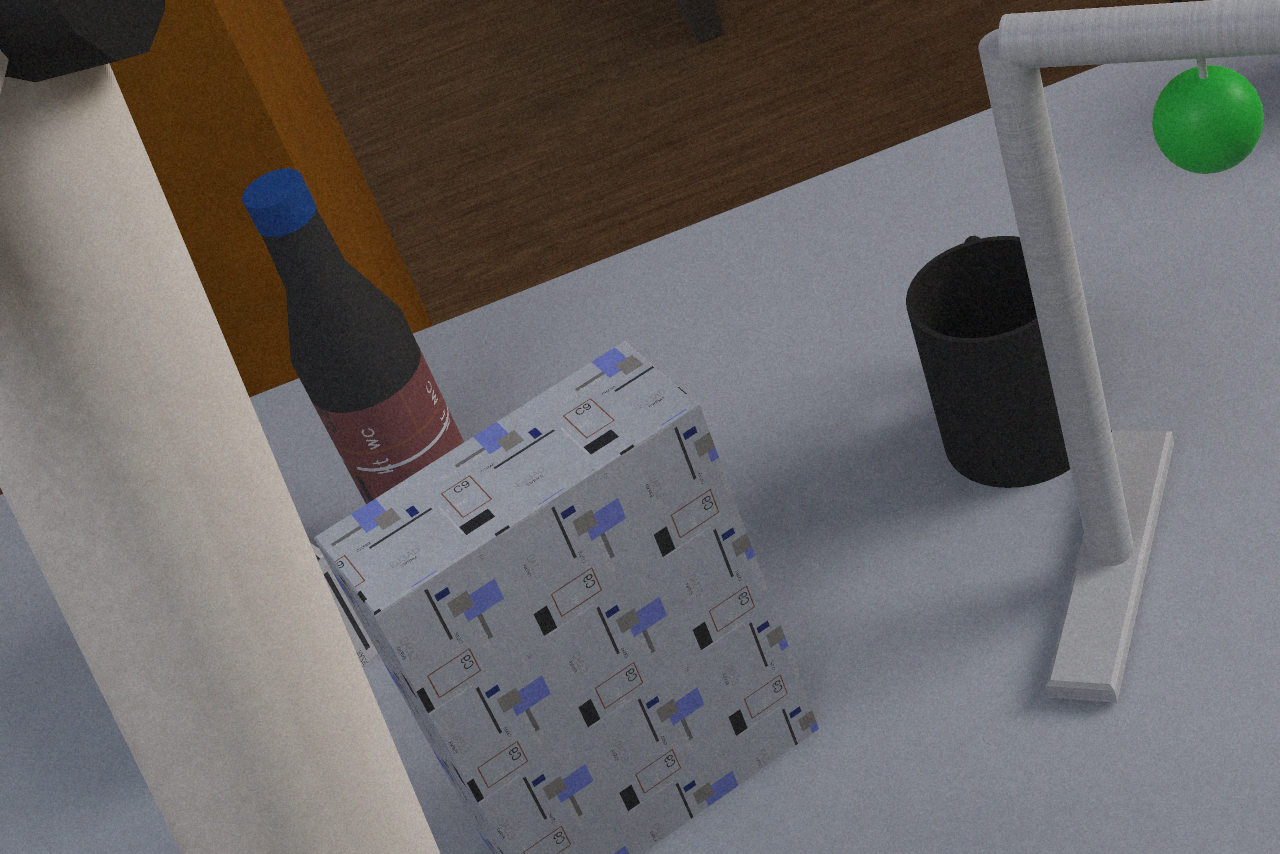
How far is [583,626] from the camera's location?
835mm

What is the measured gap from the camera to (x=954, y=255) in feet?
3.315

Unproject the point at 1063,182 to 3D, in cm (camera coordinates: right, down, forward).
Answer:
(24.0, -13.8, 118.0)

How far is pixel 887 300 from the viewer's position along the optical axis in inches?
45.22

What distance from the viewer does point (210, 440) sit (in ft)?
1.790

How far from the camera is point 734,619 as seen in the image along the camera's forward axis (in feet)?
2.880

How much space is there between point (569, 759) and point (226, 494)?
13.63 inches

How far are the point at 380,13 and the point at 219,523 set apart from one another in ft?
9.903

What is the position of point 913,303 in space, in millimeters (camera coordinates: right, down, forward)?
(130, -59, 994)

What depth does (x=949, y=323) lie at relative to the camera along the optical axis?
40.60 inches

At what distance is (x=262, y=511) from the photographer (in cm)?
56.3

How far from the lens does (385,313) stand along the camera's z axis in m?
1.013

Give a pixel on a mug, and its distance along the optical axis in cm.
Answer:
(987, 374), 96.8 cm

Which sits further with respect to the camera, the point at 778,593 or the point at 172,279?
the point at 778,593

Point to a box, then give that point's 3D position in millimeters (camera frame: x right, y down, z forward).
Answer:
(578, 616), at (-25, 76, 831)

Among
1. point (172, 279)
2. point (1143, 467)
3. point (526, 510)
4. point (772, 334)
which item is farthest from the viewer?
point (772, 334)

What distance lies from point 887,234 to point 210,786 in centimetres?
69.8

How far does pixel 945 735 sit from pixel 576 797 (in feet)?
0.548

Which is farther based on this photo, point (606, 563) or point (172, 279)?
point (606, 563)
